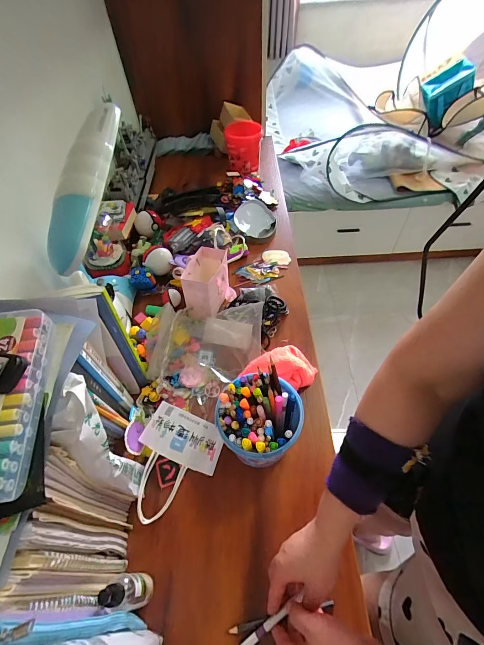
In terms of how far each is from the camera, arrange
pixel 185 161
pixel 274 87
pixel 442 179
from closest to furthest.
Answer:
pixel 185 161, pixel 442 179, pixel 274 87

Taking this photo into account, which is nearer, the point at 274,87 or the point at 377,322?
the point at 377,322

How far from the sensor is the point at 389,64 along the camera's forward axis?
74.71 inches

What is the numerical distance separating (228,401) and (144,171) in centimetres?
95.1

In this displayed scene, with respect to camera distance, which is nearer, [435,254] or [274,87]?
[435,254]

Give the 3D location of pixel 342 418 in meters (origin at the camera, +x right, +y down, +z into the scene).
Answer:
(0.453, 0.431, 1.409)

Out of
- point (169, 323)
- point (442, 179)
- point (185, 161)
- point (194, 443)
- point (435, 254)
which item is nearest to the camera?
point (194, 443)

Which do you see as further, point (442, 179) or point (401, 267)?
point (401, 267)

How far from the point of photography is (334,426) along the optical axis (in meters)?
1.422

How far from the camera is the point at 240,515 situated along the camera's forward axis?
0.514 metres

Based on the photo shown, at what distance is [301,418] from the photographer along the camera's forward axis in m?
0.475

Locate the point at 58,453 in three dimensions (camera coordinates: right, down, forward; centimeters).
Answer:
(-19.7, 14.0, 33.5)

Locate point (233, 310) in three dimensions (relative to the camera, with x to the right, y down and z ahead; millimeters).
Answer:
(-19, -27, 714)

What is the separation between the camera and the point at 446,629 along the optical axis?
44.4 centimetres

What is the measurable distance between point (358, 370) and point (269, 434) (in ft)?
4.084

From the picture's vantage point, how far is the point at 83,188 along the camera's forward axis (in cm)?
43.4

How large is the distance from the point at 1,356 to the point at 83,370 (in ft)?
0.535

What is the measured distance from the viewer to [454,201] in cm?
152.1

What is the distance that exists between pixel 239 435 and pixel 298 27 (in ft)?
7.248

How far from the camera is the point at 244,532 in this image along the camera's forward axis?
0.503m

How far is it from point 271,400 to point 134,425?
0.257 meters

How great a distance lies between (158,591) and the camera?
460 mm

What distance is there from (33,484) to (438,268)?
6.890 feet
